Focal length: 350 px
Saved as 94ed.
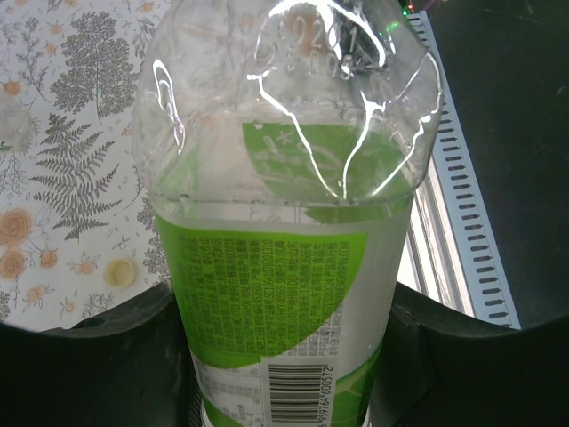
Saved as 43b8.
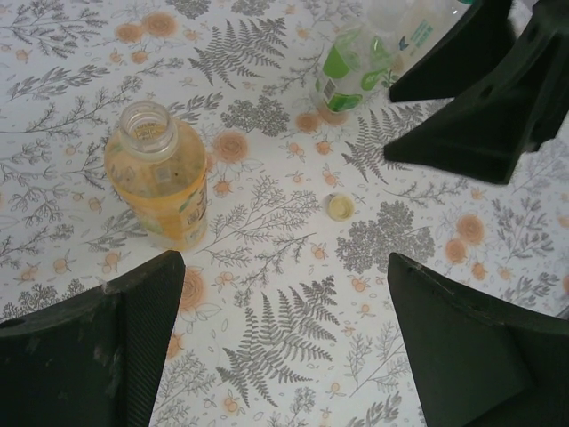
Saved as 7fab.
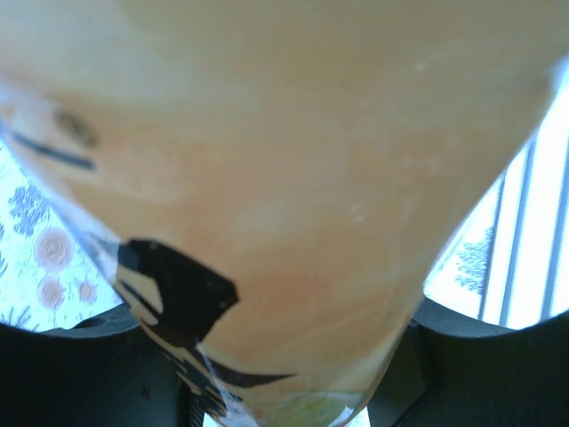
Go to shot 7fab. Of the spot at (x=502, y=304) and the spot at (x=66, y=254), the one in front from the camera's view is the spot at (x=502, y=304).
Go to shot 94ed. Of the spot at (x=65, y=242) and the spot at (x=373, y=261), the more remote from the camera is the spot at (x=65, y=242).
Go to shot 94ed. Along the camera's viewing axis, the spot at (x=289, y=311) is 6.9 centimeters out.
